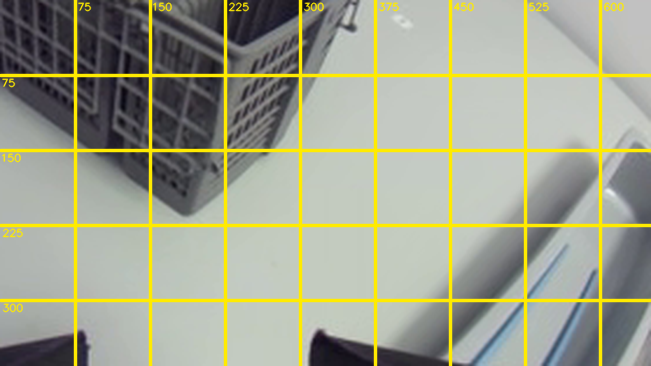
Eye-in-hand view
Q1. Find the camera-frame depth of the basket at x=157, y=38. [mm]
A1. Depth: 201mm.

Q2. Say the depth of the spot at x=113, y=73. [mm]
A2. The spot at x=113, y=73 sits about 228mm away.

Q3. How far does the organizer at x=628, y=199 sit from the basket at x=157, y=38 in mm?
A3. Estimated: 417mm.

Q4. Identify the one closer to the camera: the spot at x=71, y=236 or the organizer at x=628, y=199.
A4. That's the spot at x=71, y=236.

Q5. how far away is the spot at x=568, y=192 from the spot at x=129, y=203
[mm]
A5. I get 341mm.

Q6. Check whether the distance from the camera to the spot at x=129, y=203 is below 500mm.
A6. Yes.

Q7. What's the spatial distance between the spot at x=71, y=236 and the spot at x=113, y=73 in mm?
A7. My estimate is 85mm.

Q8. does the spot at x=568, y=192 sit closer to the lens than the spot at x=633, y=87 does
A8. Yes.

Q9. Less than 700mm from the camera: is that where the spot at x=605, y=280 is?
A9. Yes.

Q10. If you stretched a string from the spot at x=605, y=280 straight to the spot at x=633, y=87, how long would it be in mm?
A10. Roughly 358mm in a straight line.

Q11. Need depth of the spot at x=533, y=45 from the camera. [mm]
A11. Somewhere near 555mm.

